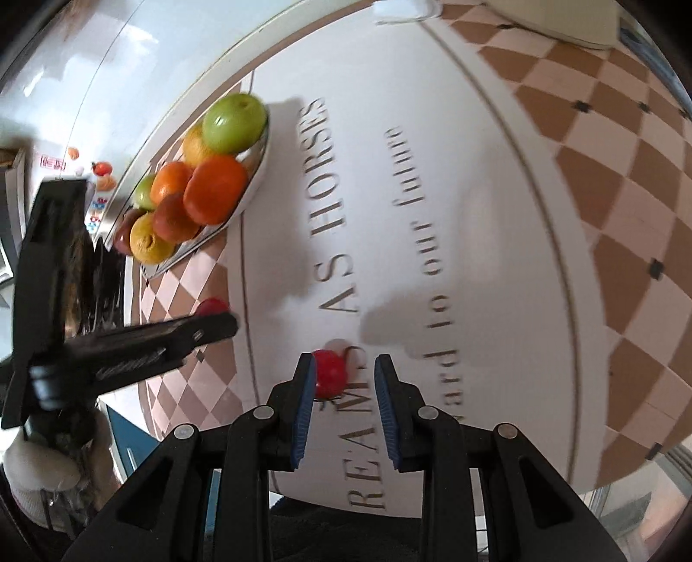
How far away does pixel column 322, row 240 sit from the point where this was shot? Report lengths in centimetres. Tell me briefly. It's 18.1 centimeters away.
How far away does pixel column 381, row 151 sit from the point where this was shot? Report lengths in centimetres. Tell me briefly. It's 16.5 centimeters away.
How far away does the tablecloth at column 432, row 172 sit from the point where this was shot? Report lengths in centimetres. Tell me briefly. It's 14.7 centimeters away.
